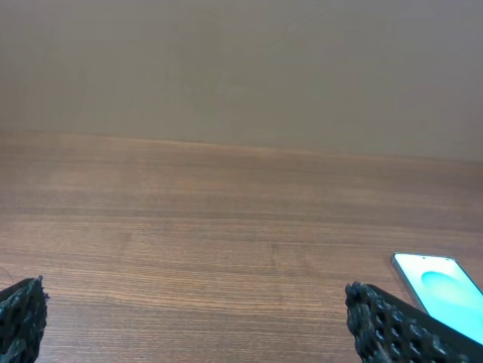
How far apart are the fingertips and the phone in centimeters?
=> 34.3 cm
